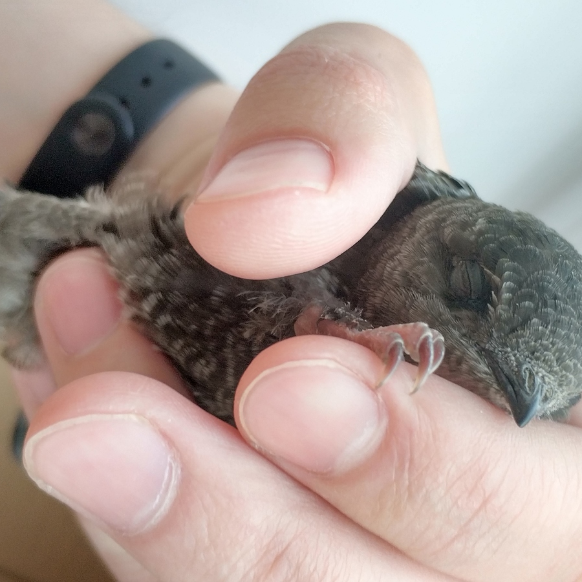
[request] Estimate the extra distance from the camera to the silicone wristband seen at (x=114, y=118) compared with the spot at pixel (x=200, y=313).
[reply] 2.1 cm.
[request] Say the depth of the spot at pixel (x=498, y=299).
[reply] 5.0 cm.
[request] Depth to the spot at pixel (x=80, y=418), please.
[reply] 4.6 cm.
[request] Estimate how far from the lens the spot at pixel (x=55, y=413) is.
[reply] 4.6 cm.
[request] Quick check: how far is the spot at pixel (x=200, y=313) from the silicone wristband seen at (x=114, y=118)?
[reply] 3.3 cm.
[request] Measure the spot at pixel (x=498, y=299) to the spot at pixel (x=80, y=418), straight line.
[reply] 2.9 cm.
